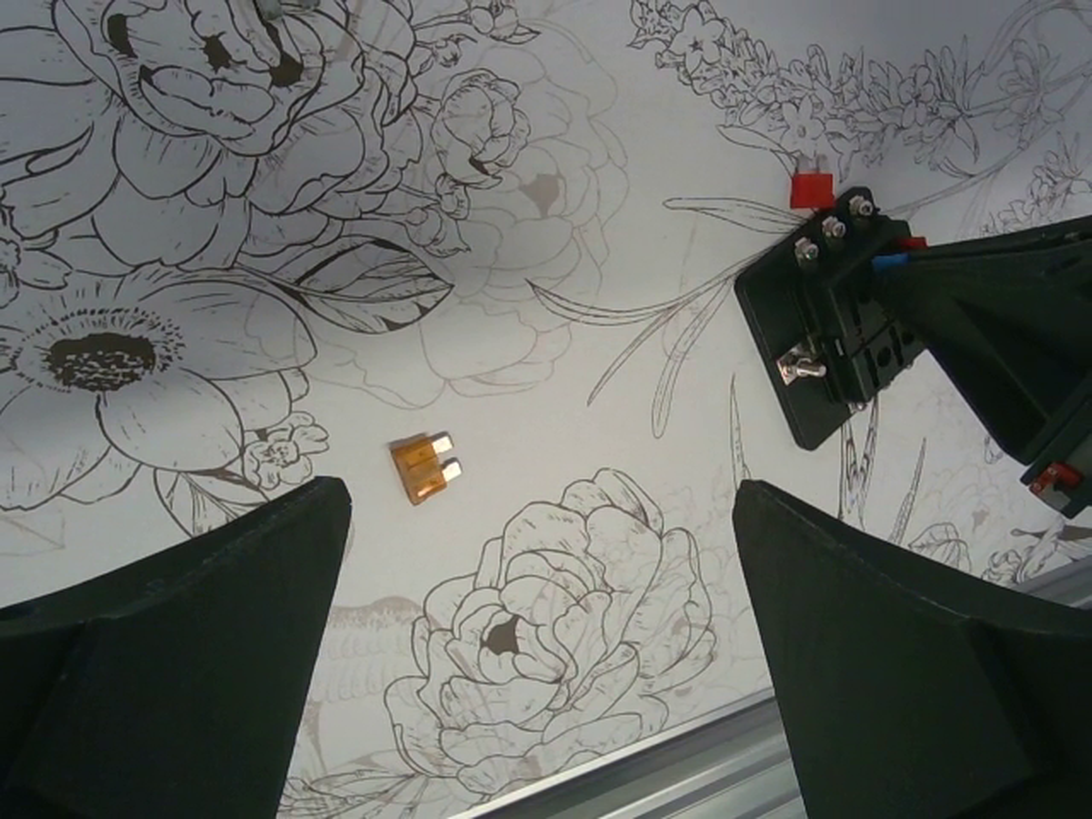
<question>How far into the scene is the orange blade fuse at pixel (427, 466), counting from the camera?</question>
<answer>20.9 centimeters, roughly.</answer>
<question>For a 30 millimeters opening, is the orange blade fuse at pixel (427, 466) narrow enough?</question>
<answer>yes</answer>
